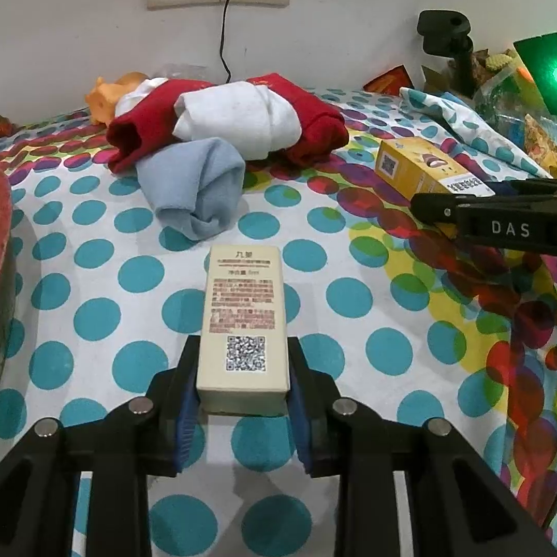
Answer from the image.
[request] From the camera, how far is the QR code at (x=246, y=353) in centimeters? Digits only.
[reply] 9.9
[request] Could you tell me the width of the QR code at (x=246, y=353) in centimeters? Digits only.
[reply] 1.2
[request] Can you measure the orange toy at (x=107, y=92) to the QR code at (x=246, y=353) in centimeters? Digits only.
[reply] 27.8
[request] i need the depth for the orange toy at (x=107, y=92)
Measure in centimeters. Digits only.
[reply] 25.5
